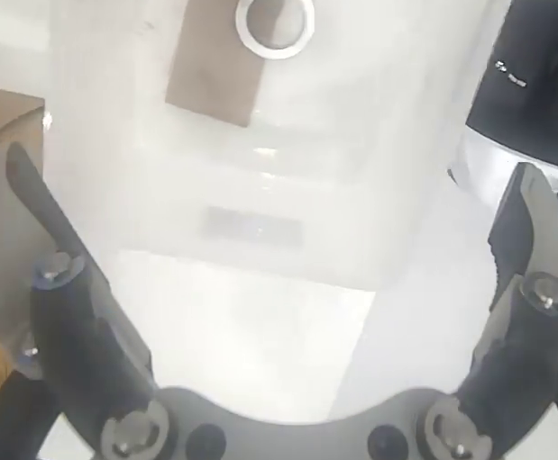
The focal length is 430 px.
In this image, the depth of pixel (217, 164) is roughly 32.3 centimeters.
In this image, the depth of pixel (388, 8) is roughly 26.1 centimeters.
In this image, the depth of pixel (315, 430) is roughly 6.8 centimeters.
